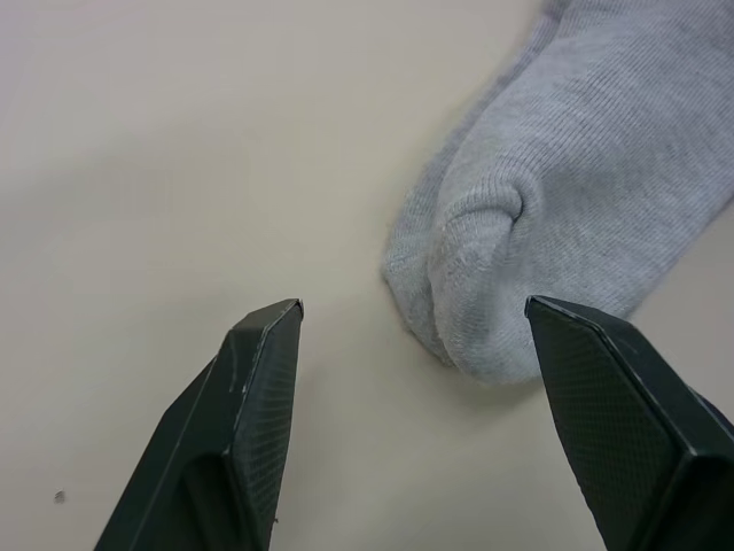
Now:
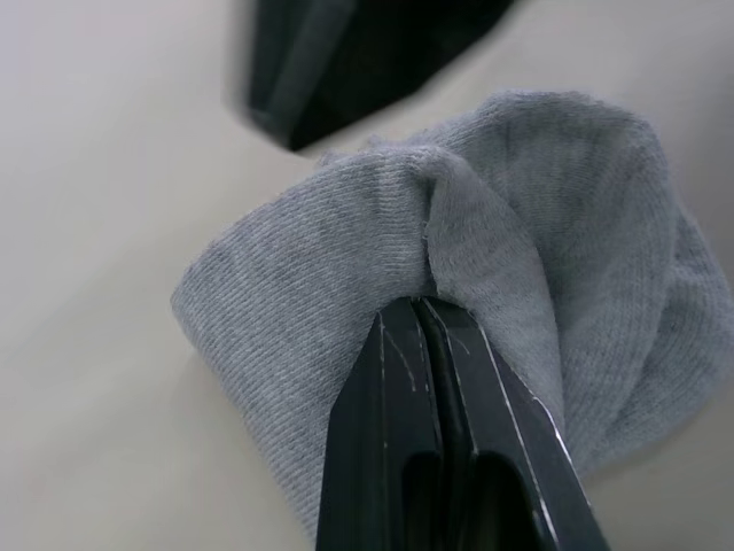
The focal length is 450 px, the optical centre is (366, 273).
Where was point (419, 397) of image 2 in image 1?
on the gripper
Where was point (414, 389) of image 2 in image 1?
on the gripper
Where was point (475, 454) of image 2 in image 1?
on the gripper
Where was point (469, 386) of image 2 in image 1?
on the gripper
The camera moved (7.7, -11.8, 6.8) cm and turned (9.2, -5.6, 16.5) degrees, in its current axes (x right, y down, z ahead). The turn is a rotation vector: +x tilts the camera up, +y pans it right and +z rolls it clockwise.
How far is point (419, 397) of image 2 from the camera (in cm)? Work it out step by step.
In image 1: it moves with the camera, so can't triangulate
Estimated depth ≈ 6.3 cm
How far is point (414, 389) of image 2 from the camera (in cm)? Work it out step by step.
In image 1: it moves with the camera, so can't triangulate
Estimated depth ≈ 6.4 cm
